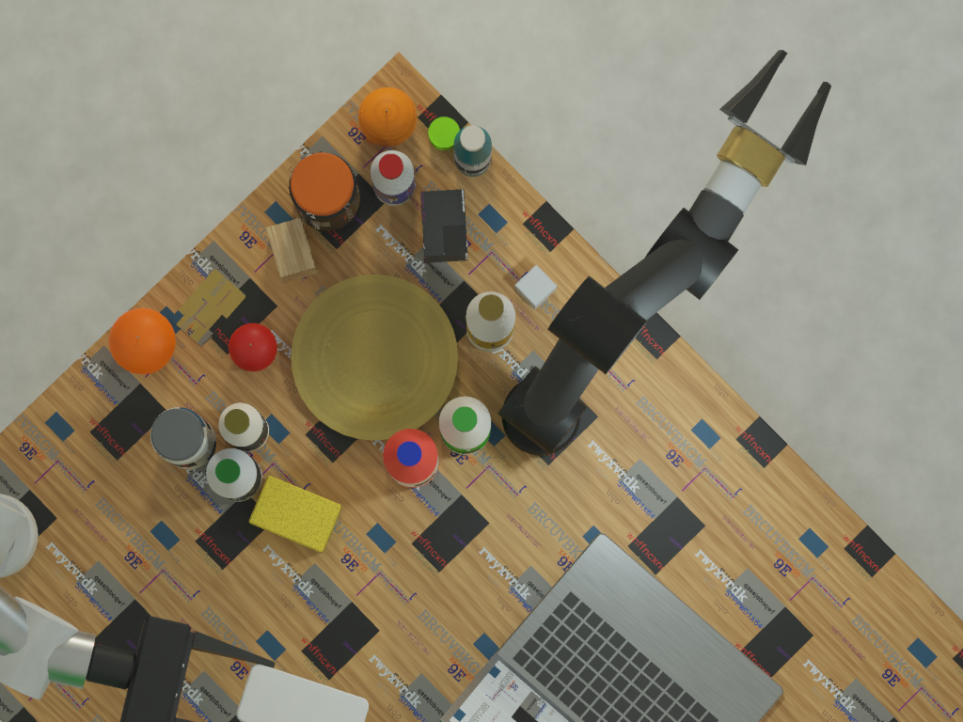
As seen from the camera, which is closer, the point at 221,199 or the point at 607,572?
the point at 607,572

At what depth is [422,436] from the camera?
323.4 cm

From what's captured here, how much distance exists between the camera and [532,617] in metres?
3.316

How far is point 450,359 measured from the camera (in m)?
3.345

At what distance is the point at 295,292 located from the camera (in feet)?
11.050

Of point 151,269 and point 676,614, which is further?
point 151,269

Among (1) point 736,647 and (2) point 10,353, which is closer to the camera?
(1) point 736,647

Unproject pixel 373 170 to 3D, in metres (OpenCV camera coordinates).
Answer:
(-0.133, -0.235, 3.271)

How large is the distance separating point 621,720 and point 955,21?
4.836ft

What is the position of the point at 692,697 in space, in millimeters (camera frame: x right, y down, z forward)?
(263, 419, 3307)

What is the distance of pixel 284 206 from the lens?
3379 millimetres

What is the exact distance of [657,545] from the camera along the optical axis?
3337 mm

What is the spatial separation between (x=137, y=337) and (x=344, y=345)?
26.5 cm

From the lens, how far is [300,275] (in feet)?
10.993

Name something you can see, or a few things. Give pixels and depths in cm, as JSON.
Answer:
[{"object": "phone", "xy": [295, 699], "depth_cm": 301.4}, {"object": "bottle", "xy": [244, 427], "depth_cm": 318.7}]

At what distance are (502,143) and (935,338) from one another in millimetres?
749

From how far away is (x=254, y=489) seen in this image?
129.62 inches

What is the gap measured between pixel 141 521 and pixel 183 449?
0.180 m
